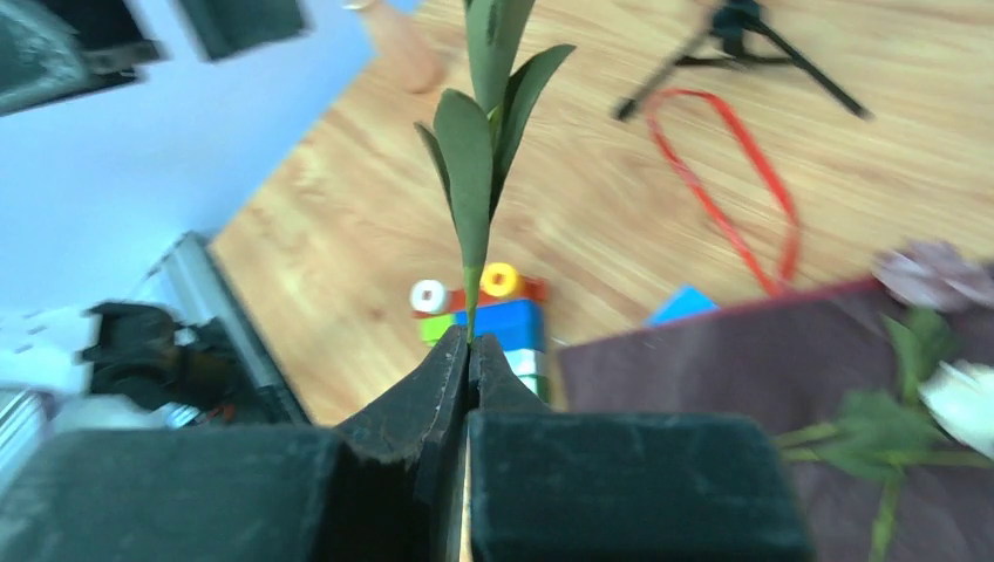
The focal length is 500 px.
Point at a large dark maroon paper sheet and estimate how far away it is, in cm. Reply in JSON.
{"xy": [764, 360], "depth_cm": 31.6}
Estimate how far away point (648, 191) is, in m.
0.427
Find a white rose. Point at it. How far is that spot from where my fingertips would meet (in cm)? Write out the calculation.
Where the fingertips would meet: pixel (471, 339), depth ≈ 14.9 cm
White rose: pixel (958, 391), depth ≈ 25.7 cm
Forward = object depth - fingertip depth = 25.7 - 14.9 = 10.8 cm
Right of the fingertips ≈ 24.7 cm
Down from the fingertips ≈ 4.1 cm
Distance = √(forward² + right² + down²) = √(10.8² + 24.7² + 4.1²) = 27.3 cm
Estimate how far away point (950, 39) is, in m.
0.366
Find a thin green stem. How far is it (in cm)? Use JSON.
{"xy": [816, 432], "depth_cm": 29.4}
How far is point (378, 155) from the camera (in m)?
0.621
